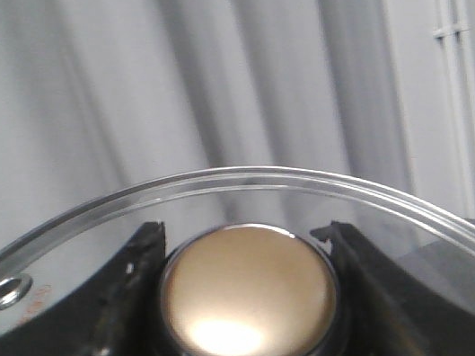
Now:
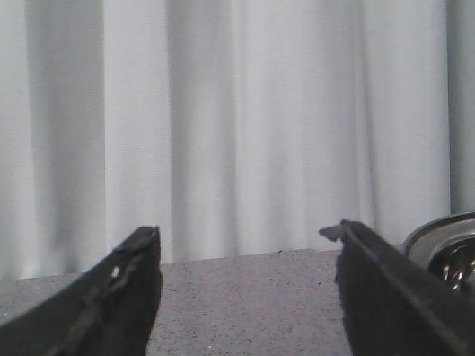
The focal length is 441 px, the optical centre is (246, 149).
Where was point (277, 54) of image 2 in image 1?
[1, 201]
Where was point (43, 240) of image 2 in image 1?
out of view
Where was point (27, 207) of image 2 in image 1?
out of view
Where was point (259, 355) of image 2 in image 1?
out of view
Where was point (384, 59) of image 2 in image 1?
[141, 173]
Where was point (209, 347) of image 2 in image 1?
out of view
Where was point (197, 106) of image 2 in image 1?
out of view
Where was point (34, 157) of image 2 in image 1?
out of view
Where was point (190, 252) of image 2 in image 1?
out of view
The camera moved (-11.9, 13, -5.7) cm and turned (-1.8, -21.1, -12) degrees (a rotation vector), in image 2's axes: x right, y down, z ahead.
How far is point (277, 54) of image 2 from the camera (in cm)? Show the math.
In image 1: (1, 201)
Lens distortion: small
Corrected for the turn = (1, 201) rotated by (1.8, 21.1, 12) degrees = (180, 152)
Parallax in y = 152 - 54 = 98 px
Pixels from centre = 152 - 149 = 3 px
Depth = (focal length * move down - pixels from centre * move ahead) / parallax = (441 * 13 - 3 * (-5.7)) / 98 = (5733 - (-17.1)) / 98 = 5750.1 / 98 = 58.7 cm
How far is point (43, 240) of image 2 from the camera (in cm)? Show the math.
In image 1: out of view, so can't triangulate
Estimated depth ≈ 60.3 cm
